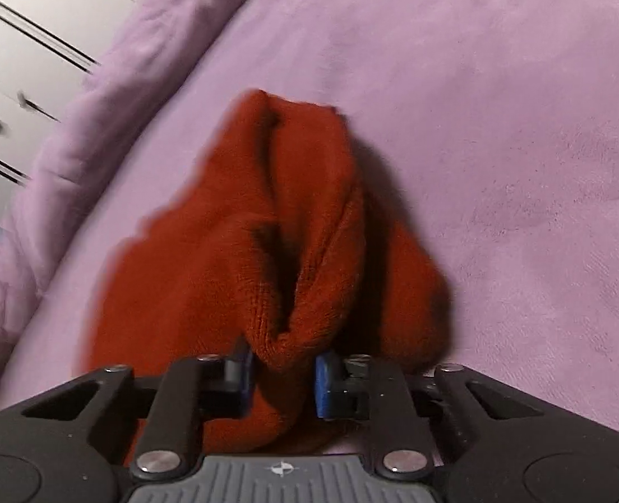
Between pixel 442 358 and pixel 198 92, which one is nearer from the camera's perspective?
pixel 442 358

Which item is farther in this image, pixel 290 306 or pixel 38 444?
pixel 290 306

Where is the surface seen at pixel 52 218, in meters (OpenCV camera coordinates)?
(-0.555, -0.070, 0.783)

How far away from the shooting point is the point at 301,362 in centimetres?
12.3

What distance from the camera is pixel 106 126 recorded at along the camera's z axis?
708mm

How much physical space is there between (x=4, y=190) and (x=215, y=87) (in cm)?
226.1

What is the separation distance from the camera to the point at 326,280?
5.23 inches

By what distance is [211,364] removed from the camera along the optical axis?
0.097 m

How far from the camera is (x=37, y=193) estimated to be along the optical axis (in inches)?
30.08

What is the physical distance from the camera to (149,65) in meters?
0.659

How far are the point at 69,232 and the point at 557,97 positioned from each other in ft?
3.079

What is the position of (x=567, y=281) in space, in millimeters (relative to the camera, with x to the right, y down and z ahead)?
(85, 10, 119)

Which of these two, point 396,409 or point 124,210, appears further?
point 124,210

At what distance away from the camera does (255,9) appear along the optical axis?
554mm

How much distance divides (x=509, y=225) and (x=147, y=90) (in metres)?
0.712

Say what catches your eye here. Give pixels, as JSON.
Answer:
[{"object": "garment", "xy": [277, 242]}]

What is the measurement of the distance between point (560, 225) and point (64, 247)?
962 mm

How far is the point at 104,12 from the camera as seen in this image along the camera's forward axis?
1.613 meters
